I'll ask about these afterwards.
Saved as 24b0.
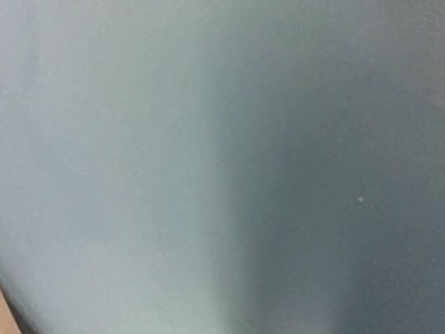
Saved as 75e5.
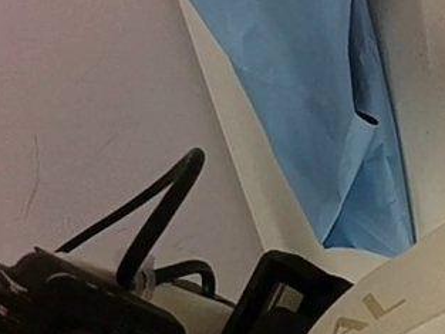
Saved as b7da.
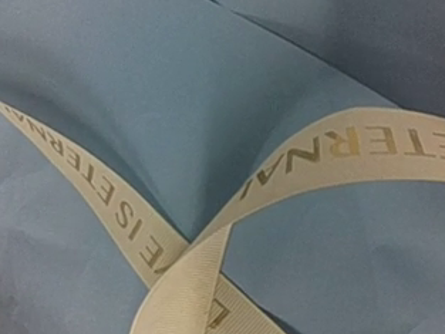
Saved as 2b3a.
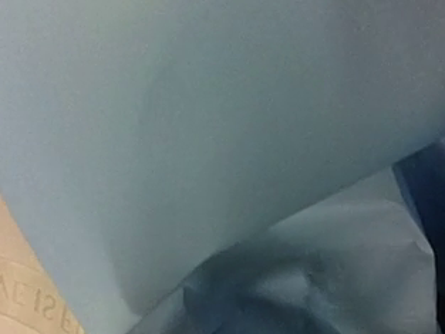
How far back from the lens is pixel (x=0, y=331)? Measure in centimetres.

27.0

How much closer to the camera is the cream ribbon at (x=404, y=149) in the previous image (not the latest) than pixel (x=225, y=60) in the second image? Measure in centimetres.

48.1

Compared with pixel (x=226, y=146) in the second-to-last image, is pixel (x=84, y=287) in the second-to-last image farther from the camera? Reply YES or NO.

YES

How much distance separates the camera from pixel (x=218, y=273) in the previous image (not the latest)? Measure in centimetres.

14.3

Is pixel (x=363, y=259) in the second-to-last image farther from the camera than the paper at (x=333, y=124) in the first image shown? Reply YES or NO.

YES

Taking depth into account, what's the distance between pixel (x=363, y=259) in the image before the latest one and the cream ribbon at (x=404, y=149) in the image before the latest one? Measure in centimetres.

3.5

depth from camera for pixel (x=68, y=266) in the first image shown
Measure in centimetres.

13.6

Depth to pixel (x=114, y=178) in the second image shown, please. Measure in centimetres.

67.7

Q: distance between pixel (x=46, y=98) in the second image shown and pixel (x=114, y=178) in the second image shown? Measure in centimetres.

14.9

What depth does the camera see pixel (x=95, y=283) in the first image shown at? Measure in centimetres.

12.9

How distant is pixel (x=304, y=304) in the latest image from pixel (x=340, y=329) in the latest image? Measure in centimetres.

1.0

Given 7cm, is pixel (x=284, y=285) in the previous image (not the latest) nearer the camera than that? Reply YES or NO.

NO

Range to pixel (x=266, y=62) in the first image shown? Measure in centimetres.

8.5

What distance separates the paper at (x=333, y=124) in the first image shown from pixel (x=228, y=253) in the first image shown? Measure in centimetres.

3.5

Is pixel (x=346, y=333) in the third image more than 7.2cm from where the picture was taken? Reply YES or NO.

YES

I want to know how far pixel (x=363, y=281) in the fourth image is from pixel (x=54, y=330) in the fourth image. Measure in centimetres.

19.5

